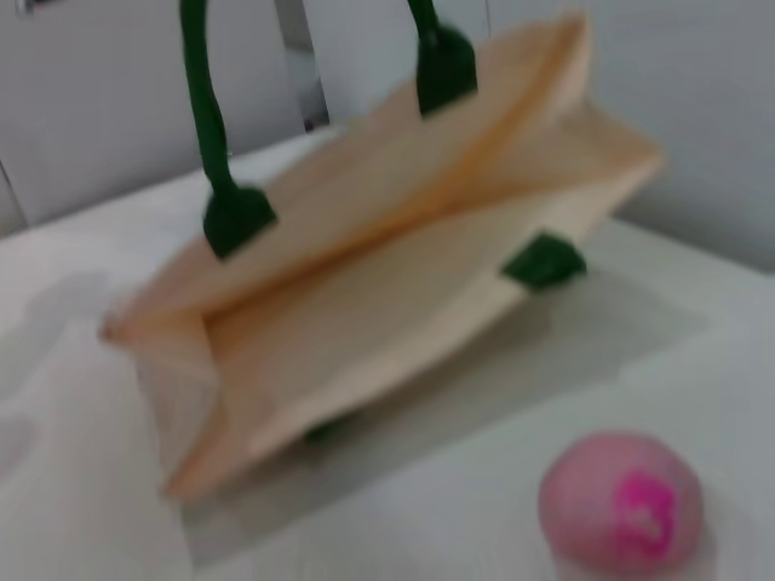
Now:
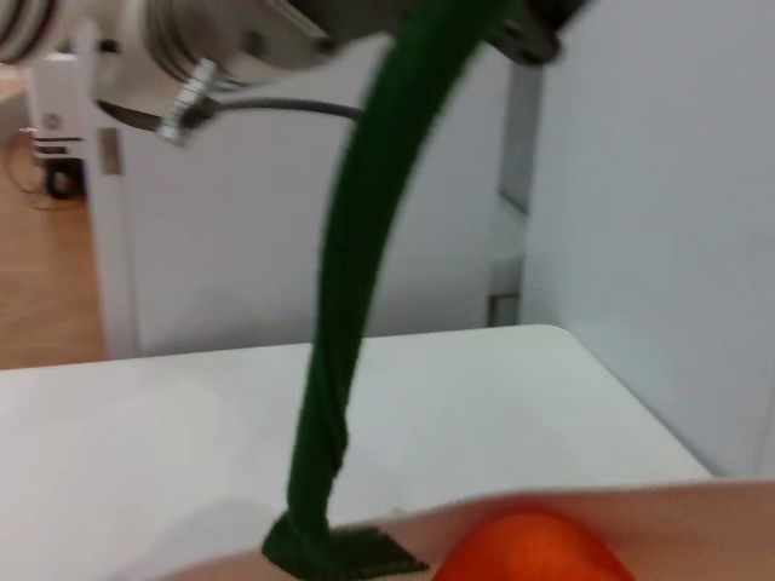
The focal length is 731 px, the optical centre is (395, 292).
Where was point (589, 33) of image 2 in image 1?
out of view
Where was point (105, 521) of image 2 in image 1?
[71, 301]
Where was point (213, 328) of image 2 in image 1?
[87, 195]
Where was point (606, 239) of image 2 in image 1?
[371, 31]
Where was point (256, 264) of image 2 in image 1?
[104, 132]
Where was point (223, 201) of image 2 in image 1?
[59, 82]
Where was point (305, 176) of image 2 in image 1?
[121, 45]
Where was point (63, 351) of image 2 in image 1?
out of view
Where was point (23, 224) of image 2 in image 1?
out of view
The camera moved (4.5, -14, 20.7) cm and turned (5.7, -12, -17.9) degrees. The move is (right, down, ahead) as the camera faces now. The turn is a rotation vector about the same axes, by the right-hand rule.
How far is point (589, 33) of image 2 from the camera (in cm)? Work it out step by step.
Same point in image 1: out of view, so can't triangulate
Depth by eye ≈ 69.3 cm
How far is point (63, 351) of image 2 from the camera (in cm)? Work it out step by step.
Same point in image 1: out of view, so can't triangulate
Depth by eye ≈ 184.5 cm
